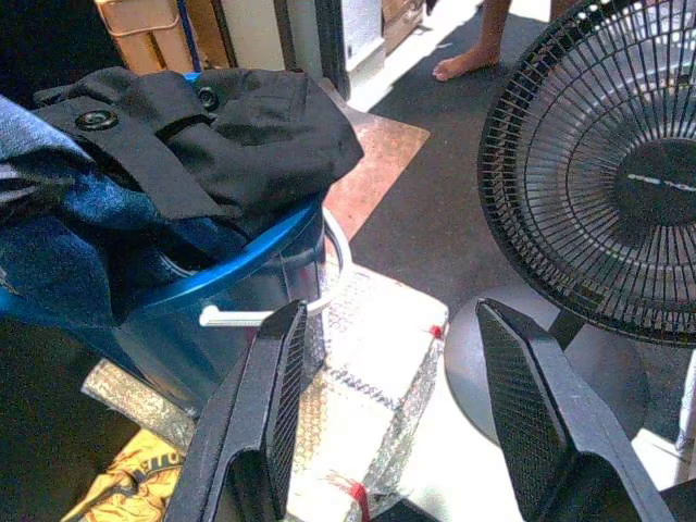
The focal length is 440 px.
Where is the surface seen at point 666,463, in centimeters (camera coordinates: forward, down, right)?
(65.0, 30.7, 46.6)

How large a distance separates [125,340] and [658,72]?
447 millimetres

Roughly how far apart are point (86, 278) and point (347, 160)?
0.632 feet

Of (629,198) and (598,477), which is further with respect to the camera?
(629,198)

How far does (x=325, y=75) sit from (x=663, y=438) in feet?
3.259

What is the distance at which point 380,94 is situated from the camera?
3.785ft

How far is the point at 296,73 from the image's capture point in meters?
0.399

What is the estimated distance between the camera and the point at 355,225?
936 millimetres

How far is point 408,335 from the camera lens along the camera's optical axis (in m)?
0.570

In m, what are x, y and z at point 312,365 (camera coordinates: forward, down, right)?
(0.525, 0.131, -0.043)

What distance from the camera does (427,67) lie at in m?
1.211

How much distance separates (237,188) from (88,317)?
108 mm

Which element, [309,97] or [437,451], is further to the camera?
[437,451]

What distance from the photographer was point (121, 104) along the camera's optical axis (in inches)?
10.30

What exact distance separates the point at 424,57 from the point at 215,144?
1.131 metres

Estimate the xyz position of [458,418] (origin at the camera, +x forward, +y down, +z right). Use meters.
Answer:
(0.721, 0.266, 0.179)

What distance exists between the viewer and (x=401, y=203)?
0.960 meters

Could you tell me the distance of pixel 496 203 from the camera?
455 mm

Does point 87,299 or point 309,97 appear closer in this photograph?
point 87,299

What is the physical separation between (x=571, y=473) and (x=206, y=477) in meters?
0.057

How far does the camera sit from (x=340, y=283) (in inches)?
15.38

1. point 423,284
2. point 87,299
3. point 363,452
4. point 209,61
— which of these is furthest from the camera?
point 209,61

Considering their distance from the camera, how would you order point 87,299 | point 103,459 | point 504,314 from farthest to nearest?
point 103,459 → point 87,299 → point 504,314
